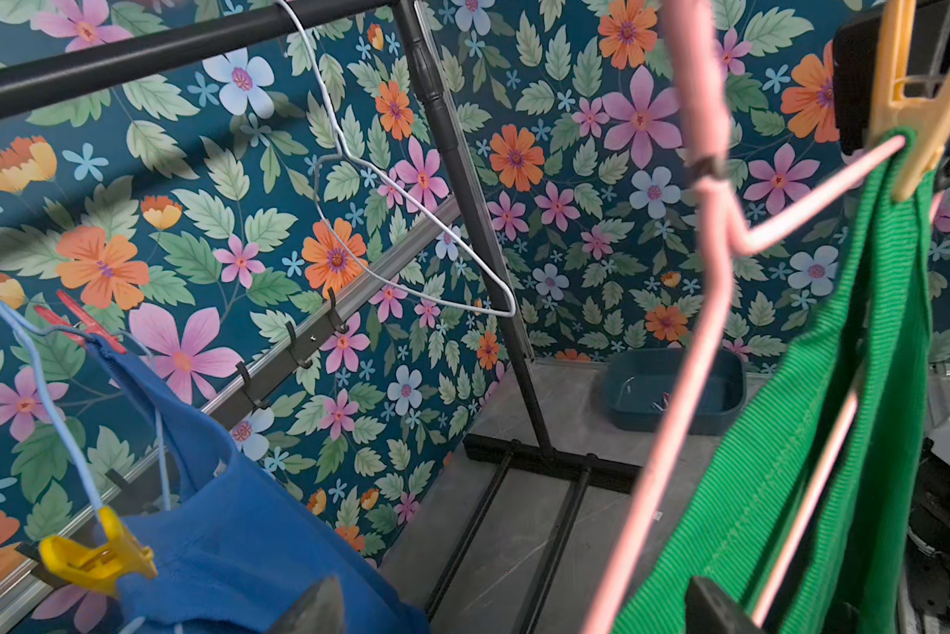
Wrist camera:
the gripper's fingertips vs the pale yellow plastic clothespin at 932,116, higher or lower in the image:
lower
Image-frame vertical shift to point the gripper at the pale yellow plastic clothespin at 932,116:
up
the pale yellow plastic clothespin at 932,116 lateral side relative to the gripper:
right
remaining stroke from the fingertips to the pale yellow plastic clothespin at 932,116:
10.3cm
